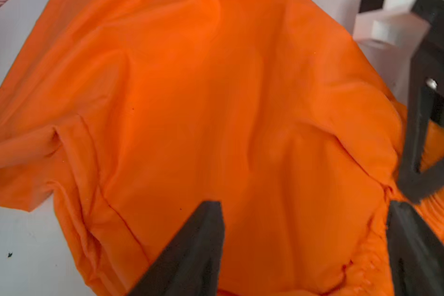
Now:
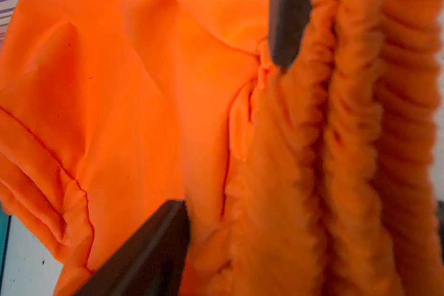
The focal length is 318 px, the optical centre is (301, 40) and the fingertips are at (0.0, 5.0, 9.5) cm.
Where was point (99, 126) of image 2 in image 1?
[143, 158]
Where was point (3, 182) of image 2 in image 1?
[62, 189]
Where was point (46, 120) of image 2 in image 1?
[105, 142]
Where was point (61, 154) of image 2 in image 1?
[101, 173]
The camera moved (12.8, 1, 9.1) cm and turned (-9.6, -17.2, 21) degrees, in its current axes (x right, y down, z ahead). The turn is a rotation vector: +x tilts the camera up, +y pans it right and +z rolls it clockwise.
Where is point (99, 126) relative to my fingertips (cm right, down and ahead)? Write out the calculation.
Same point in image 1: (143, 158)
Lens distortion: small
Without the rotation = (143, 158) rotated by (9.6, 17.2, -21) degrees = (288, 121)
Disparity in x = 288 - 99 = 189 px
Pixels from centre = 288 - 301 = -13 px
Depth = (focal length * move right - pixels from centre * move ahead) / disparity = (318 * 12.8 - (-13) * 9.1) / 189 = (4070.4 - (-118.3)) / 189 = 4188.7 / 189 = 22.2 cm
Right of the camera ≈ -14.1 cm
Down from the camera ≈ 5.6 cm
Offset = (right, down, depth) - fingertips = (-14.1, 5.6, 22.2) - (0.0, 5.0, 9.5) = (-14.1, 0.6, 12.7) cm
Between the fingers? no
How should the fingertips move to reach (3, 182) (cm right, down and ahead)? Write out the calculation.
Same point in image 1: (62, 189)
Lens distortion: small
Without the rotation = (62, 189) rotated by (9.6, 17.2, -21) degrees = (240, 159)
Disparity in x = 240 - 3 = 237 px
Pixels from centre = 240 - 301 = -61 px
Depth = (focal length * move right - pixels from centre * move ahead) / disparity = (318 * 12.8 - (-61) * 9.1) / 237 = (4070.4 - (-555.1)) / 237 = 4625.5 / 237 = 19.5 cm
Right of the camera ≈ -18.3 cm
Down from the camera ≈ 8.2 cm
Offset = (right, down, depth) - fingertips = (-18.3, 8.2, 19.5) - (0.0, 5.0, 9.5) = (-18.3, 3.2, 10.0) cm
Between the fingers? no
